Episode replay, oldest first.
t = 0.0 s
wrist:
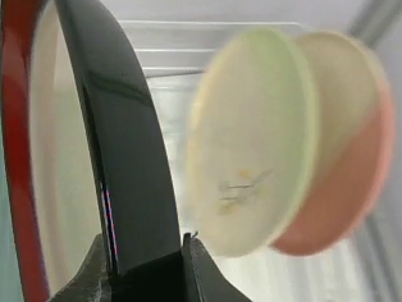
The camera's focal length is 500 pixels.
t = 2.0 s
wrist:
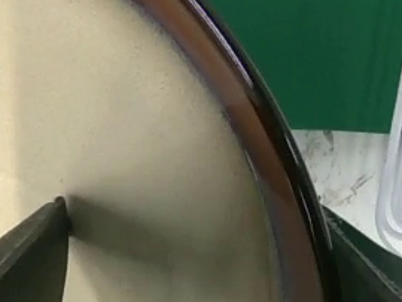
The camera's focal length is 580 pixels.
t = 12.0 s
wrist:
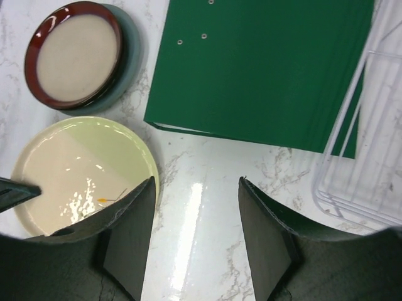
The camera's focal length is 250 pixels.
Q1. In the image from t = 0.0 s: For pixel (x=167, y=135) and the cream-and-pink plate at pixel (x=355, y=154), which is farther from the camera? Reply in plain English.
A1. Pixel (x=167, y=135) lies farther out.

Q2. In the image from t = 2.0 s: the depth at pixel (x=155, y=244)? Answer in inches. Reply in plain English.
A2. Somewhere near 5.7 in.

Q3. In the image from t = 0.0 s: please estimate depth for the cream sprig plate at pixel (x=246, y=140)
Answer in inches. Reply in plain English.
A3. Estimated at 18.6 in.

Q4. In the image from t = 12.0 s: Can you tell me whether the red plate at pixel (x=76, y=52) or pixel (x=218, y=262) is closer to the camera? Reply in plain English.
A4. Pretty sure it's pixel (x=218, y=262).

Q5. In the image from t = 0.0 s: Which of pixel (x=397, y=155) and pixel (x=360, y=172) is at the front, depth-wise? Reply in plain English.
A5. I'd say pixel (x=360, y=172).

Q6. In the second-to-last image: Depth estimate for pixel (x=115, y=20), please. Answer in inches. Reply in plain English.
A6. Roughly 5.2 in from the viewpoint.

